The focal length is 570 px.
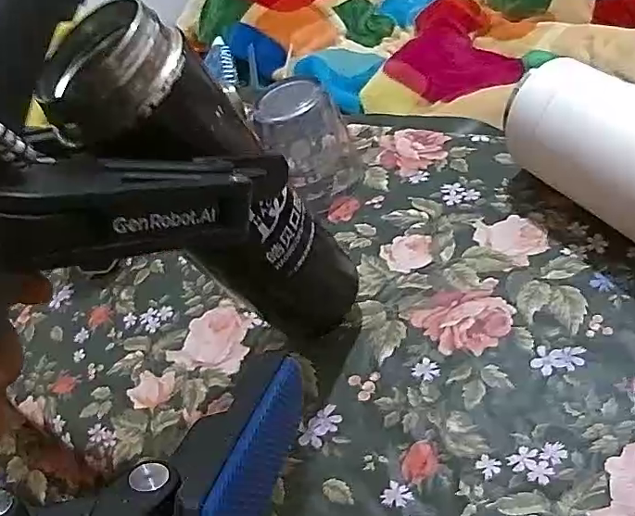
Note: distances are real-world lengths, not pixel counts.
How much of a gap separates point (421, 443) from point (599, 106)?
0.706 feet

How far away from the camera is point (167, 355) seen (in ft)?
1.25

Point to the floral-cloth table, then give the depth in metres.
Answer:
(528, 375), 0.289 metres

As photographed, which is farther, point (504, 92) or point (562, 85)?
point (504, 92)

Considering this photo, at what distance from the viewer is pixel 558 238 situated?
0.34 meters

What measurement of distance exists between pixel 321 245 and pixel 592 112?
17.3 cm

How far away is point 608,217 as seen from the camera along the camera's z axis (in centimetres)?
30.5

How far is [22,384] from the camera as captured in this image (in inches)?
16.05

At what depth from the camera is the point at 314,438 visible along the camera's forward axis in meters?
0.31

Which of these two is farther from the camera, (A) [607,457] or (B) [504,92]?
(B) [504,92]

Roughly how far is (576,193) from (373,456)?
0.646 ft

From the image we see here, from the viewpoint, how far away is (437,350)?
319 millimetres

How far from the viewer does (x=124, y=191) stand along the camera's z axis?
0.15 m

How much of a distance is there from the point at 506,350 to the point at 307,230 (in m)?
0.13

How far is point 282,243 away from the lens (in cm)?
26.7

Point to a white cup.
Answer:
(621, 154)

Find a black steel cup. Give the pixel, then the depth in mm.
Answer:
(198, 144), 206 mm

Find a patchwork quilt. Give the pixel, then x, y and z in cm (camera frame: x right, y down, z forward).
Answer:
(481, 14), at (22.0, -34.5, 73.3)

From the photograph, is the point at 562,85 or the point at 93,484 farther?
the point at 93,484

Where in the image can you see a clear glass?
(305,134)

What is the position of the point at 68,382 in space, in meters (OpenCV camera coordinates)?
(-0.190, 0.092, 0.394)

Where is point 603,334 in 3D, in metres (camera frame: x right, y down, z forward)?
(0.156, 0.045, 0.288)
